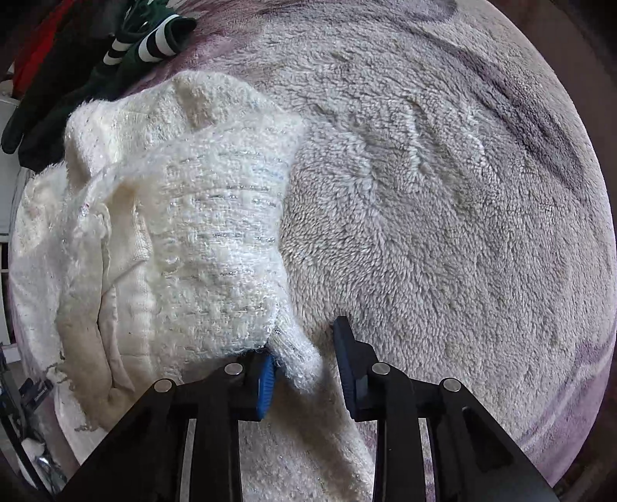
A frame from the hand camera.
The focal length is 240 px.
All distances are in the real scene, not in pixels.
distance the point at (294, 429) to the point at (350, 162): 0.156 meters
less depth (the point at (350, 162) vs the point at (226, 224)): the point at (226, 224)
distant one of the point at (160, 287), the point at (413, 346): the point at (413, 346)
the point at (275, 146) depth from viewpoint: 0.102 meters
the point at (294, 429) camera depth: 0.116 meters
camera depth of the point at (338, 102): 0.119 meters
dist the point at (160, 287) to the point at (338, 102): 0.139 meters
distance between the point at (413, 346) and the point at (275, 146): 0.123 meters
